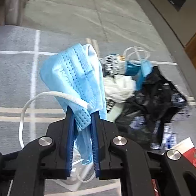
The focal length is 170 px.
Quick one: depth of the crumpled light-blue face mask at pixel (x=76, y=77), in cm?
Approx. 11.6 cm.
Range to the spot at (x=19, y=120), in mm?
Approx. 225 mm.
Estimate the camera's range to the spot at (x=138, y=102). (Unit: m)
Approx. 0.258 m.
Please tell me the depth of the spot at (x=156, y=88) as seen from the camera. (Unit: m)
Approx. 0.252 m.
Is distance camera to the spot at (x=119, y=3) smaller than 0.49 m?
No.
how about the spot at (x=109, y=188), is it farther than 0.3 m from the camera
No.
